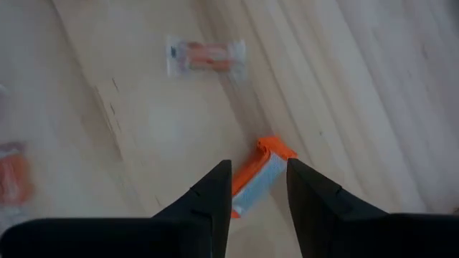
**Question:** Going 1 inch along the direction the fingers point: short of the orange wrapper @ <259, 180> still? Answer yes or no.
**Answer:** Yes.

**Question:** Is the orange wrapper @ <259, 180> right of the gripper or left of it?
**Answer:** right

**Question:** How much up or down, in gripper terms, separates the jaws' aim from the orange wrapper @ <259, 180>? Use inches.
**Answer:** 2.4 down

